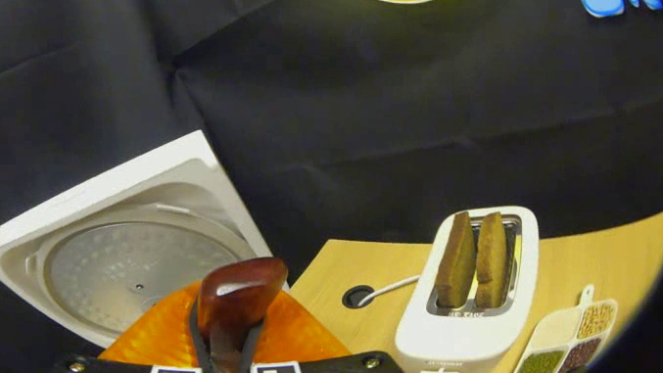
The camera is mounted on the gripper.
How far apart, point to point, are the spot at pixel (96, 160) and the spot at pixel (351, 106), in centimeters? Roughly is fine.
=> 62 cm.
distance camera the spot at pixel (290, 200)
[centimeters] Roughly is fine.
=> 68 cm.
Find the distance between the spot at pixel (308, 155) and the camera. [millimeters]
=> 617 mm.
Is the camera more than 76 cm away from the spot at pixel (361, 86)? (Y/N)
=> N.
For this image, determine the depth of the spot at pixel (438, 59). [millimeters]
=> 440 mm.
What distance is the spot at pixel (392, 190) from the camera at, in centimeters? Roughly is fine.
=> 61 cm.
